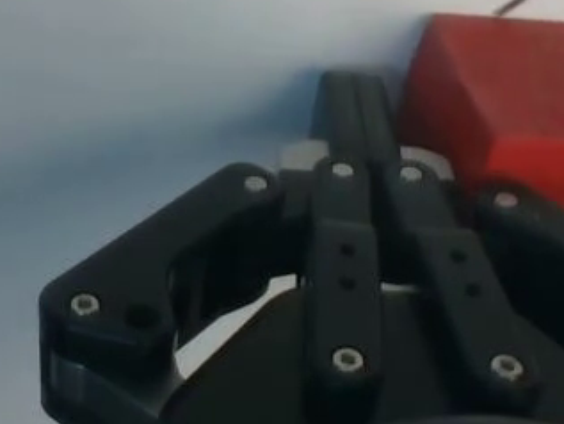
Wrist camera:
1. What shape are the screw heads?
They are round.
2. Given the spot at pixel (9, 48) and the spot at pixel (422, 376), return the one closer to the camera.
The spot at pixel (422, 376)
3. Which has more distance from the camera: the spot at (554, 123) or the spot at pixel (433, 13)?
The spot at pixel (433, 13)
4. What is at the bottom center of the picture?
It is a black robotic gripper with jointed linkages.
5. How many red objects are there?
Just one.
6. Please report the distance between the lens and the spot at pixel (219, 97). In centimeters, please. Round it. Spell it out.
Twenty-seven centimetres
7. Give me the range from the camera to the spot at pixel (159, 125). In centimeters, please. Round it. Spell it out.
Twenty-seven centimetres
